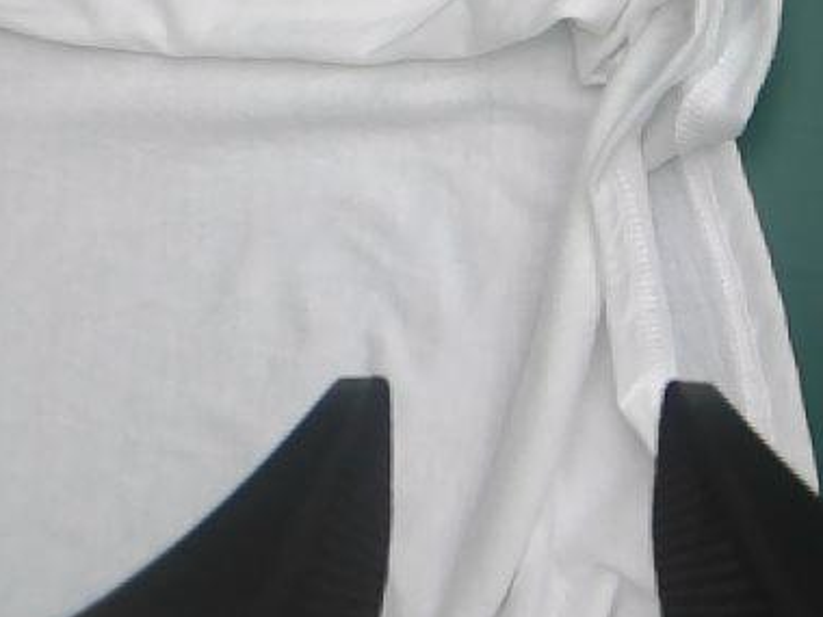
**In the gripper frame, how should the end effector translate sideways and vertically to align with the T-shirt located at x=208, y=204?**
It's 10.9 cm left and 7.1 cm down.

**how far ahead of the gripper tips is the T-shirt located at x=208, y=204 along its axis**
About 24.9 cm.

